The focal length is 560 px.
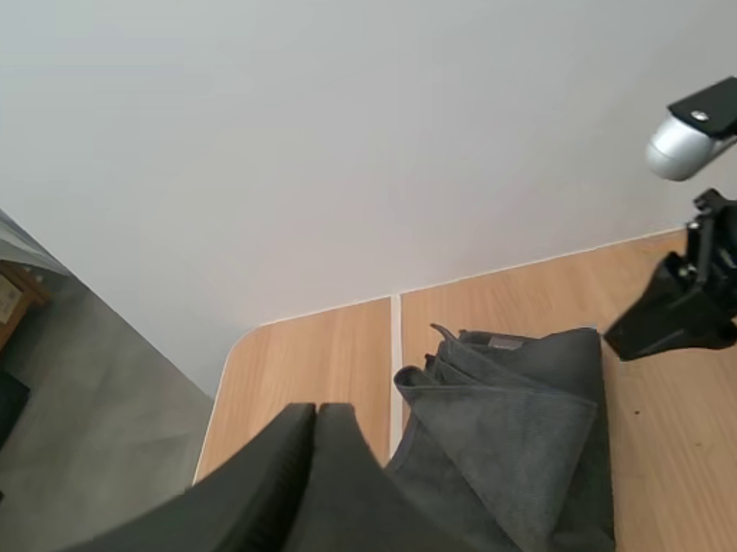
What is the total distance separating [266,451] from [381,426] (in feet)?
1.468

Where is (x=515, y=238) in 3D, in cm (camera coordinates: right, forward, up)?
(15.4, 57.8, 3.9)

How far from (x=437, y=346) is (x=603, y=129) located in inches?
10.12

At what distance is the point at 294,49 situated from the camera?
441 millimetres

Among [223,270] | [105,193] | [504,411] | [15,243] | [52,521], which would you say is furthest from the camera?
[15,243]

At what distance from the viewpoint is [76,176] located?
53.5cm

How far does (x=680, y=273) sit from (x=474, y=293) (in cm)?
31.7

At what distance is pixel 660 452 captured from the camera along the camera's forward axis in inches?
16.41

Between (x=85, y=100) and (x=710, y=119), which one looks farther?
(x=85, y=100)

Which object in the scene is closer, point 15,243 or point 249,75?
point 249,75

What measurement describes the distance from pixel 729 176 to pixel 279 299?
18.99 inches

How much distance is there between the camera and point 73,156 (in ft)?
1.701

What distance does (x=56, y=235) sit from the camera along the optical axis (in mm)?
589

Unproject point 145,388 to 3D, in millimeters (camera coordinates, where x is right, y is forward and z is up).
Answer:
(-720, 1793, -363)

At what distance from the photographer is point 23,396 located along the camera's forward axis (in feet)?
6.472

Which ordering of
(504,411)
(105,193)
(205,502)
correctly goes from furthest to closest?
(105,193), (504,411), (205,502)

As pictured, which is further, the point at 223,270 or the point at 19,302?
the point at 19,302

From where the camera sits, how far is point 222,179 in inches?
21.02

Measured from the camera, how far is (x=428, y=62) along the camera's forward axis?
1.462 ft

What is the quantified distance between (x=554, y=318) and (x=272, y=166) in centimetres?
30.7

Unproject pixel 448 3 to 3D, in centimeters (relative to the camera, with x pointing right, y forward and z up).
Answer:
(6.0, 41.3, 20.3)

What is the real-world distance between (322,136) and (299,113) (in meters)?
0.029

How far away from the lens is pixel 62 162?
523 mm
